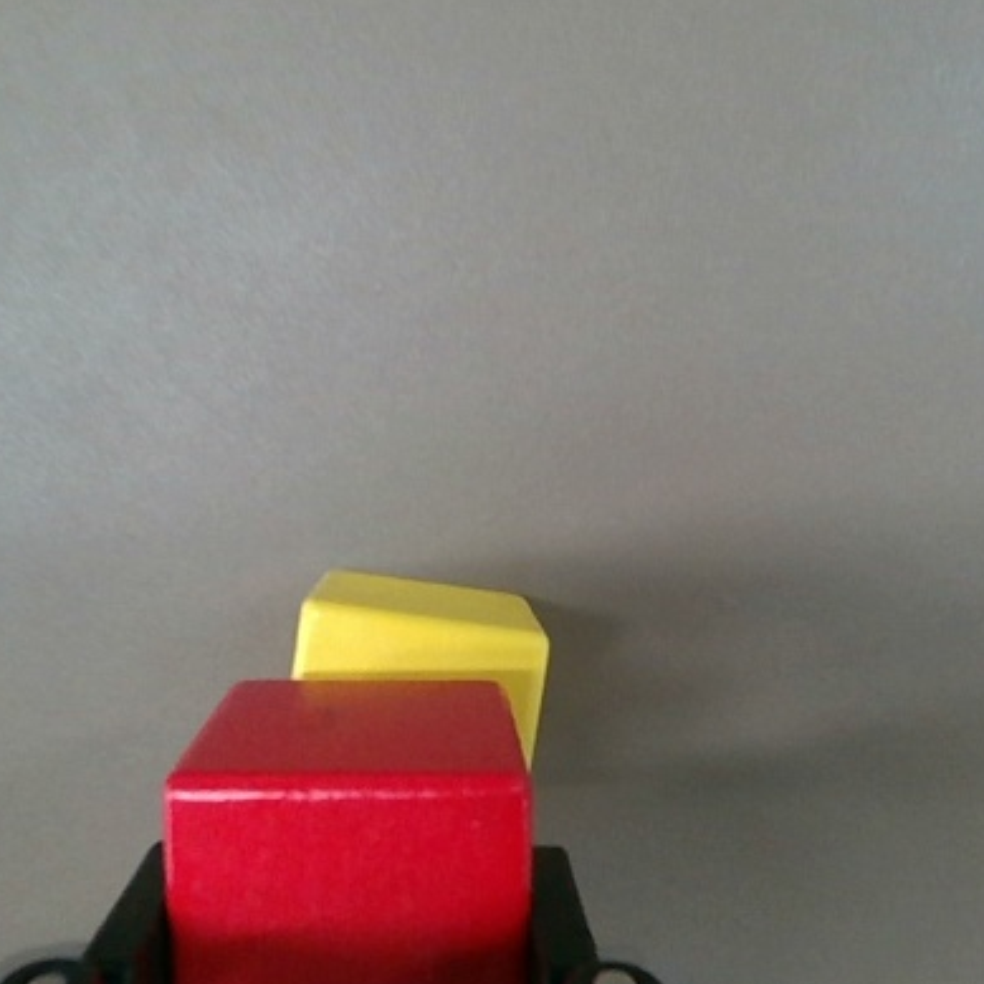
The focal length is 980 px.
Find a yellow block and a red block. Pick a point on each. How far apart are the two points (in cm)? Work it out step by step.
Yellow block: at (368, 628), depth ≈ 19.1 cm
Red block: at (350, 825), depth ≈ 13.2 cm
Difference across the image ≈ 2.0 cm
Depth difference = 19.1 - 13.2 = 5.9 cm
Distance = sqrt(difference across the image^2 + depth difference^2) = sqrt(2.0^2 + 5.9^2) = 6.2 cm
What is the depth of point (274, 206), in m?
0.23
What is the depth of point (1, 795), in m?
0.24
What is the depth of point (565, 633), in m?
0.24
